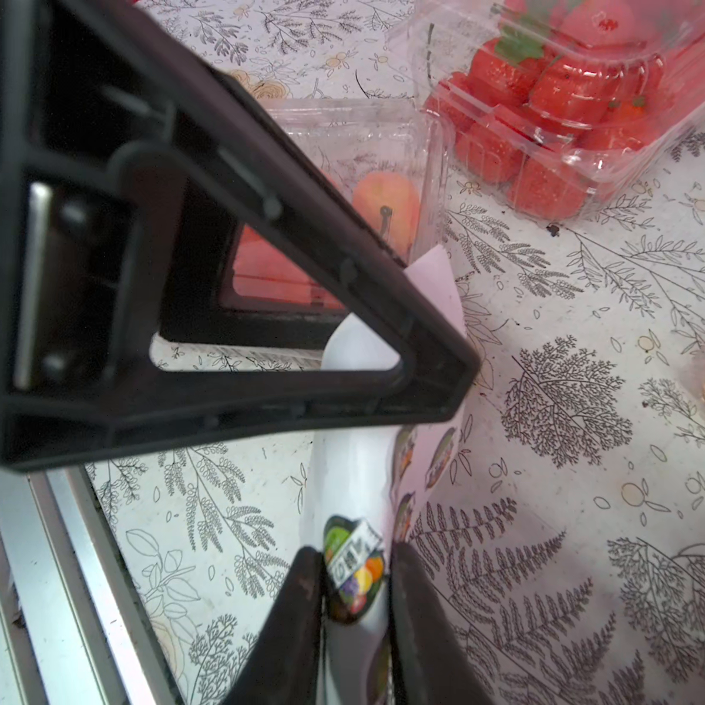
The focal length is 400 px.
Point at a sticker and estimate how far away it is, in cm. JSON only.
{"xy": [353, 544], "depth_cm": 8.7}
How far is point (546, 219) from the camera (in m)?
0.24
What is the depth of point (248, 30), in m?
0.38
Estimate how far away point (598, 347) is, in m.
0.20
